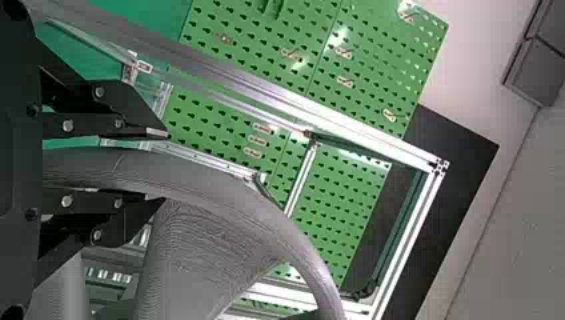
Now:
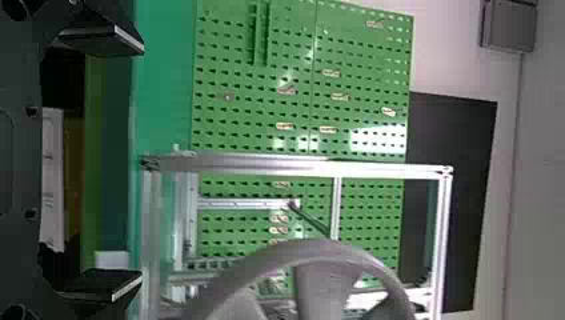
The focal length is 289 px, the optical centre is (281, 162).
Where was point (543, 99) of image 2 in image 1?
[543, 157]
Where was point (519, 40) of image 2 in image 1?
[543, 93]
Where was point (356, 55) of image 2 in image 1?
[376, 43]
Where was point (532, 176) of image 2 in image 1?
[505, 230]
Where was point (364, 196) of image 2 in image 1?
[335, 194]
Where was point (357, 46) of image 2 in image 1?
[381, 34]
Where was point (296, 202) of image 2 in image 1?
[262, 176]
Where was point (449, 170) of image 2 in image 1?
[445, 165]
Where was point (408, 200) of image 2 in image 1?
[376, 214]
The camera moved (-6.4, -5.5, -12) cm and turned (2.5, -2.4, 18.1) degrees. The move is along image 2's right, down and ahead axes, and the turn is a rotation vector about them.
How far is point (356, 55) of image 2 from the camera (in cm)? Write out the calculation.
In image 1: (376, 43)
Lens distortion: small
Corrected for the turn = (376, 43) rotated by (-2.5, 2.4, -18.1) degrees = (348, 31)
Parallax in y = 31 − 55 = -24 px
Pixels from centre = 31 − 162 = -131 px
Depth = (focal length × move down − pixels from centre × move ahead) / parallax = (289 × (-5.5) − (-131) × (-12)) / (-24) = (-1589.5 − 1572) / (-24) = -3161.5 / (-24) = 131.7 cm
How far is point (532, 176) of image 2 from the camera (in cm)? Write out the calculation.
In image 1: (505, 230)
Lens distortion: small
Corrected for the turn = (505, 230) rotated by (-2.5, 2.4, -18.1) degrees = (539, 168)
Parallax in y = 168 − 176 = -8 px, too small to triangulate
Depth ≈ 163.6 cm
